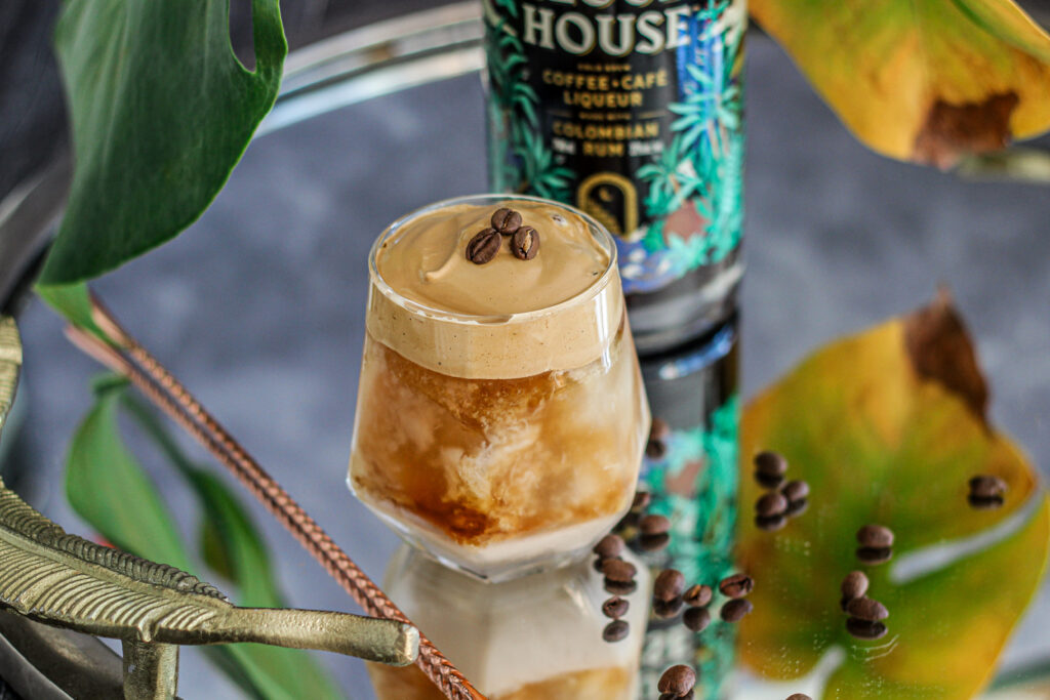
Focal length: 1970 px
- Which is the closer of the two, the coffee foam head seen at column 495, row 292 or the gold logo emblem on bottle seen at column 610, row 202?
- The coffee foam head sits closer.
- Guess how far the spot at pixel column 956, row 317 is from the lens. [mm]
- Its depth is about 715 mm.
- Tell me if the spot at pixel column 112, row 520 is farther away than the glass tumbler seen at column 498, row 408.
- Yes.
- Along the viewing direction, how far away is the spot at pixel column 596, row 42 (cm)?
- About 61.2 cm.
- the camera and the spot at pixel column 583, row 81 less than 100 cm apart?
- Yes.
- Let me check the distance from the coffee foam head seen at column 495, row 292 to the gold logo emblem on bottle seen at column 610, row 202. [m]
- They're about 0.114 m apart.
